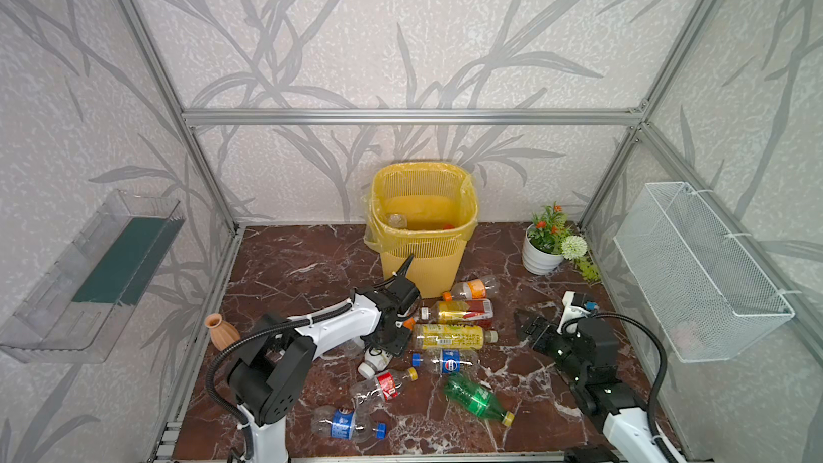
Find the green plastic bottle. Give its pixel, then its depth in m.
(479, 399), 0.812 m
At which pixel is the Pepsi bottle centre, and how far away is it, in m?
(441, 361), 0.871 m
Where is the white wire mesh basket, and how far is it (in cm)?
(727, 306), 60.7 cm
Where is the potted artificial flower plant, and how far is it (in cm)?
(551, 238), 100.0 cm
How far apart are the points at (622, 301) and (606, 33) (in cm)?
70.9
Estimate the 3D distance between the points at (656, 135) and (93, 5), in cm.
126.4
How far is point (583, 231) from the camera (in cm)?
127.0
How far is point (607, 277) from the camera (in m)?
1.145
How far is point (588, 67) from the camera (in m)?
0.887
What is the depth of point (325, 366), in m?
0.923
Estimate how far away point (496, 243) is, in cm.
119.0
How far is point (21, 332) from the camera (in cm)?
57.0
